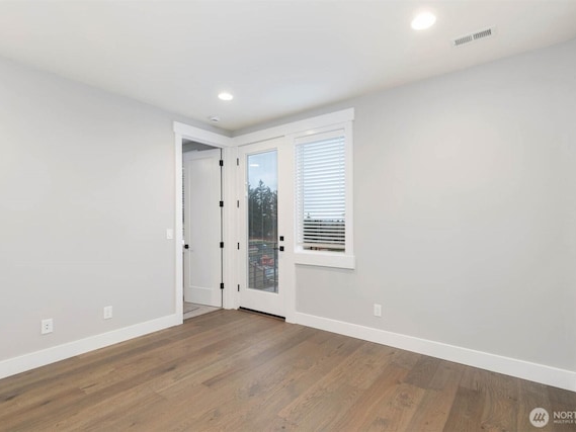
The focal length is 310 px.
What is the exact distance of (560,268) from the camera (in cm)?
232

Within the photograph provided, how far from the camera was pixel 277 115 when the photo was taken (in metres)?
4.05

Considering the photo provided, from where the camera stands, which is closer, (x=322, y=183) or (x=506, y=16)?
(x=506, y=16)

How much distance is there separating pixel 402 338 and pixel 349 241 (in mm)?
1139

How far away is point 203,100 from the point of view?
3548mm

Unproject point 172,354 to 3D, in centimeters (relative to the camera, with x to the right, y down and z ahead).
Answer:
(-114, 138, 310)

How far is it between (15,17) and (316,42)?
2.08 meters

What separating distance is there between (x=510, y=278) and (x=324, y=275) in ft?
6.18

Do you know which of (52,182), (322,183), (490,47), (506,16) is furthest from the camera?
(322,183)

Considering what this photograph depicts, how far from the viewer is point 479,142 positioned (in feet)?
8.79

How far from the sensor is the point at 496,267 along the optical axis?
2.59m

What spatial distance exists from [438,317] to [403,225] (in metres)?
0.94

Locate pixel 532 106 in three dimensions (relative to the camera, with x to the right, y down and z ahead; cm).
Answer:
(200, -89, 244)

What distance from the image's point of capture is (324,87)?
10.4 ft

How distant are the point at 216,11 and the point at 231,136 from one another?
108 inches

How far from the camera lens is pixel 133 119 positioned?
3578 millimetres

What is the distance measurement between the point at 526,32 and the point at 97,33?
3.16 metres

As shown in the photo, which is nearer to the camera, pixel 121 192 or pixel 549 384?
pixel 549 384

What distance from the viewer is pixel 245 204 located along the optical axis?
4.60m

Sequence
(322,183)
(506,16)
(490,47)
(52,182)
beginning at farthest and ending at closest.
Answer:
(322,183), (52,182), (490,47), (506,16)

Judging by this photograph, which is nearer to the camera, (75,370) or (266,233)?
(75,370)

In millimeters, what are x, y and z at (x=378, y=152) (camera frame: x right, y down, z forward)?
(981, -691, 3297)

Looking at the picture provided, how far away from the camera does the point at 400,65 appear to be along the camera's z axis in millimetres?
2710
